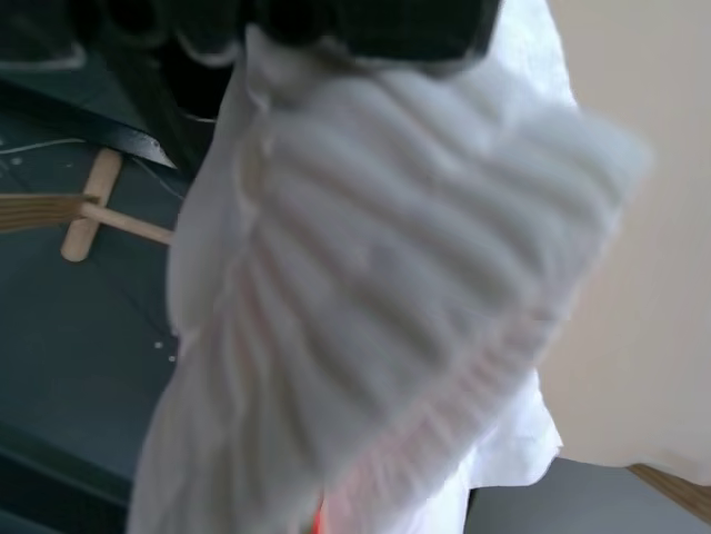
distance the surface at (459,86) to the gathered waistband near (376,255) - 3 cm
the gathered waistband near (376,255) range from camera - 8 cm
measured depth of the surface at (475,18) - 5 cm
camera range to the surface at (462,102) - 8 cm
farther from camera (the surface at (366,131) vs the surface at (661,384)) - the surface at (661,384)
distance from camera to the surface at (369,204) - 8 cm
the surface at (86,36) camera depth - 5 cm
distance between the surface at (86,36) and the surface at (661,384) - 45 cm
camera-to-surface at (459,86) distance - 8 cm
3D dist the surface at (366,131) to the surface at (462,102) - 2 cm
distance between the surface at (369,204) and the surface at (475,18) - 3 cm
